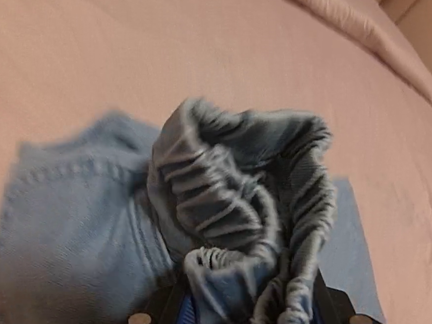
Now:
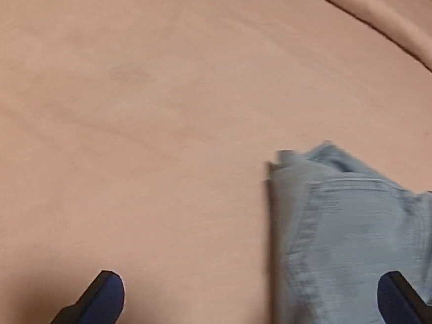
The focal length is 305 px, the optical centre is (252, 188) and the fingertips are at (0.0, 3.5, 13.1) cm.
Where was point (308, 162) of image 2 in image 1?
[40, 153]
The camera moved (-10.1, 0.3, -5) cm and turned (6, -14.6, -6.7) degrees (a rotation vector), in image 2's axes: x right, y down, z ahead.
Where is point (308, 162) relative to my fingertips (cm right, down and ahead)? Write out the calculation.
Match in image 1: (40, 153)
Lens distortion: too large to triangulate
Depth by eye ≈ 21.0 cm
Right of the camera = (x - centre x) * depth / focal length = (308 - 252) * 21.0 / 305 = 3.9 cm
Down from the camera = (y - centre y) * depth / focal length = (162 - 188) * 21.0 / 305 = -1.8 cm
Offset = (right, down, depth) - fingertips = (3.9, -1.8, 21.0) - (0.0, 3.5, 13.1) = (3.9, -5.3, 7.9) cm
If I closed now, would that point be between the fingertips? no
